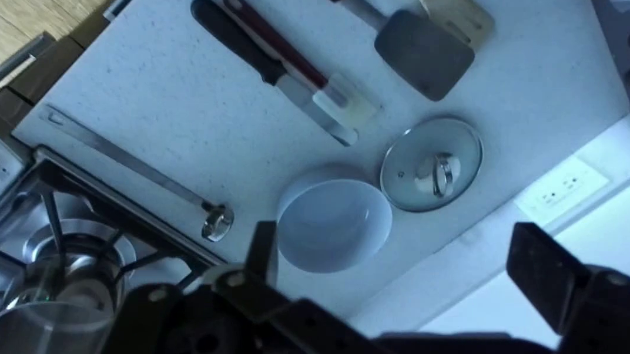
[request] What's the z-distance of the bowl near [334, 225] from the camera, in mm? Answer in a sentence.
[reply] The depth is 692 millimetres.
[request] how far away is the spot at pixel [108, 36] from the camera in this shot
Report lengths in mm. Tell me briefly.
[reply] Roughly 493 millimetres from the viewpoint.
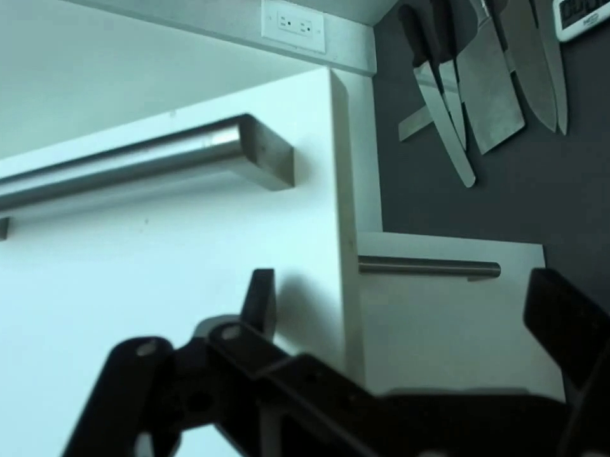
[request] What's the z-distance of the spot at pixel [411, 37] from the camera, in mm? Answer in a sentence.
[reply] The depth is 774 millimetres.
[request] how far away is the spot at pixel [515, 100] from the camera in this shot
Report lengths in mm. Tell me briefly.
[reply] Roughly 582 millimetres from the viewpoint.
